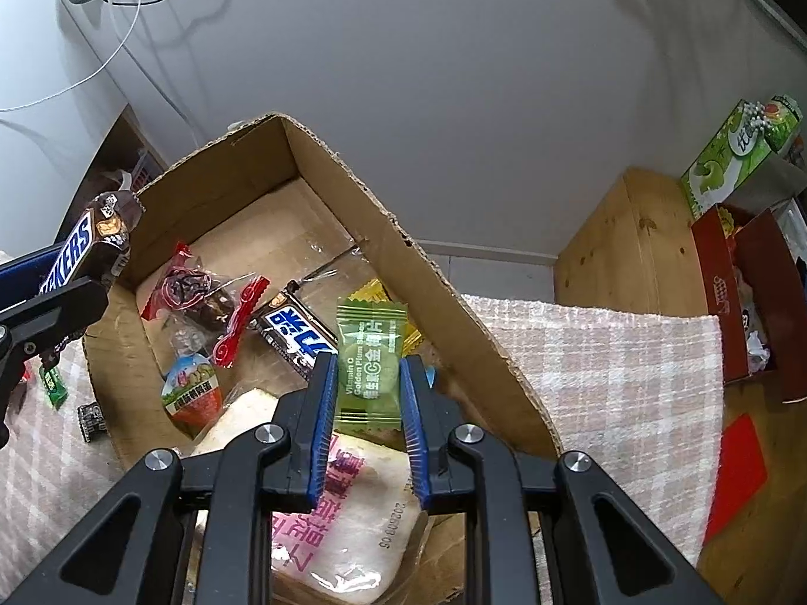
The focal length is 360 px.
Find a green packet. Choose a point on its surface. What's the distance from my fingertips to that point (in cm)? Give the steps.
Where the fingertips would meet: at (367, 372), depth ≈ 12.9 cm
Green packet: at (370, 327), depth ≈ 12.0 cm
Ahead = object depth - fingertip depth = 12.0 - 12.9 = -0.9 cm
Right of the fingertips ≈ 0.1 cm
Down from the fingertips ≈ -1.8 cm
Straight-line distance = √(ahead² + right² + down²) = √((-0.9)² + 0.1² + (-1.8)²) = 2.0 cm
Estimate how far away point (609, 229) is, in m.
0.59
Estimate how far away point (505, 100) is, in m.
0.47
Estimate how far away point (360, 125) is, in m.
0.57
